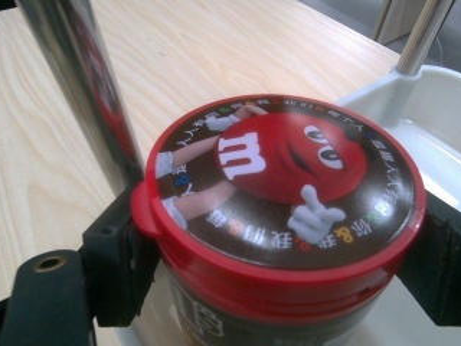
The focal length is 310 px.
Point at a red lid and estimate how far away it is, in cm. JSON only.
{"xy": [278, 198], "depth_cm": 6.8}
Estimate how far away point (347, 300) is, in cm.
6.1
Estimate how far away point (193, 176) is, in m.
0.073
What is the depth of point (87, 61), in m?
0.063
